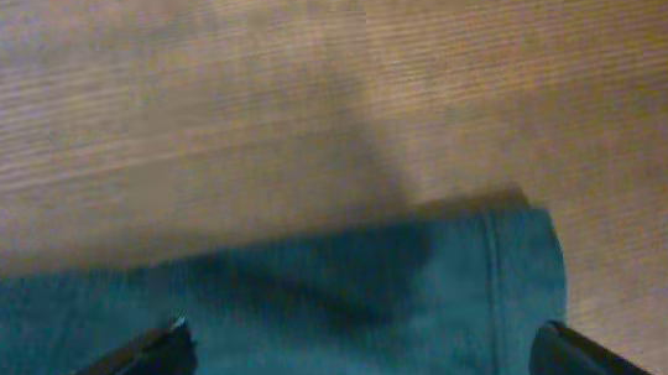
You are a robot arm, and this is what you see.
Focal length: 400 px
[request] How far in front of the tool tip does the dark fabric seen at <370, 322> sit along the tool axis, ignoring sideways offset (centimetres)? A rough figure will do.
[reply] 3 centimeters more.
